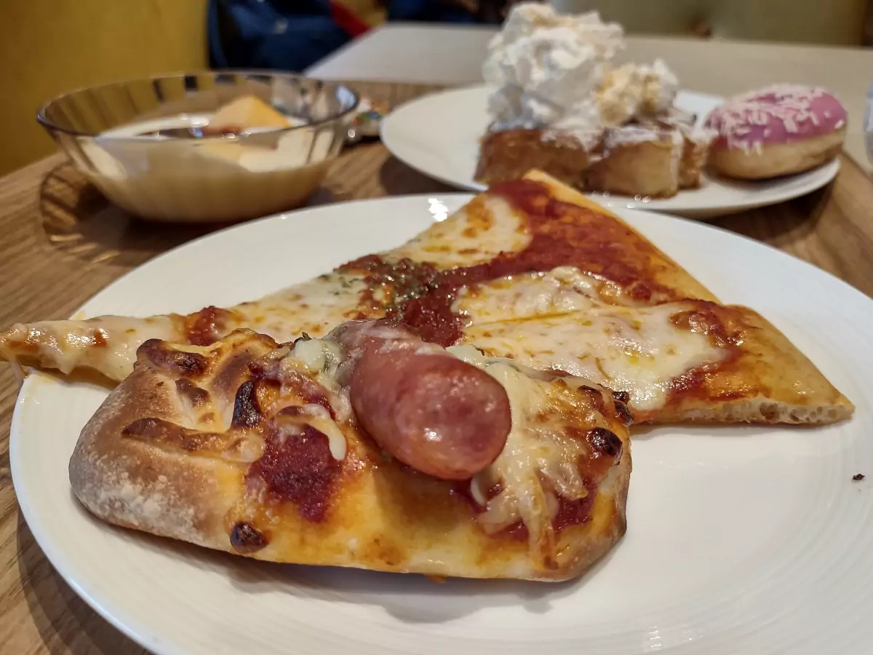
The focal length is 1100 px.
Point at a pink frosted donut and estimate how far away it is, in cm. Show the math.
Position in the image: (775, 131)
Edges: (712, 145), (845, 117)
Apparent span = sqrt((845 - 712)^2 + (145 - 117)^2) = 136 px
True span: about 5.4 cm
Distance from the camera = focal length * true span / apparent span = 1100 * 5.4 / 136 = 43.7 cm
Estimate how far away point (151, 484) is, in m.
0.23
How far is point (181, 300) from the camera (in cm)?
32.2
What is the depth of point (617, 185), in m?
0.44
